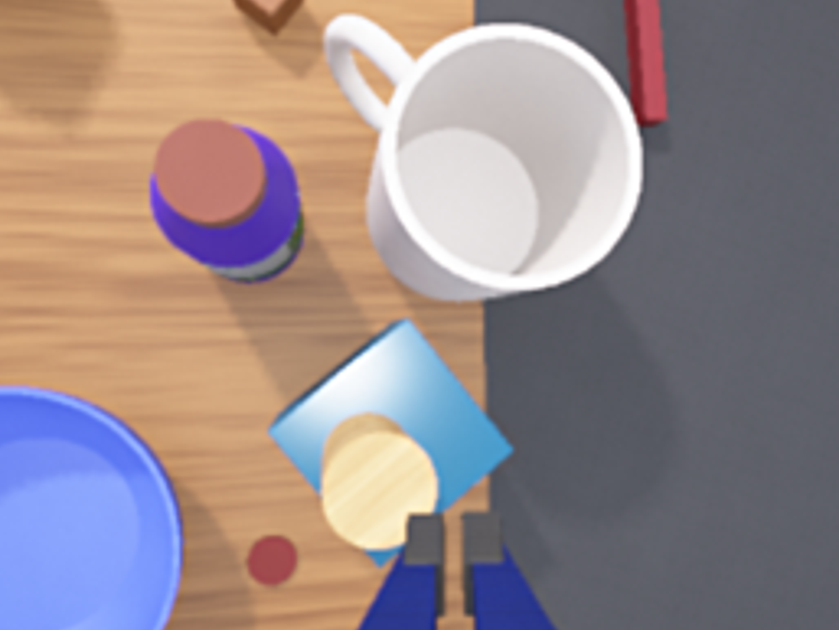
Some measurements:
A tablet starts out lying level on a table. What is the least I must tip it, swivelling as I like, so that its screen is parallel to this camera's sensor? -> 8°
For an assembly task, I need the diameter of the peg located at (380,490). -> 0.032 m
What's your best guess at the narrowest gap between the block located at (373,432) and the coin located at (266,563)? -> 0.029 m
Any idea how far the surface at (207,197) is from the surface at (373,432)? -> 0.082 m
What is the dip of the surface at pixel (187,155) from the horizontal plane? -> 0°
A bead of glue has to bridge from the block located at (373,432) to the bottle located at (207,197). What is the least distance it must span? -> 0.047 m
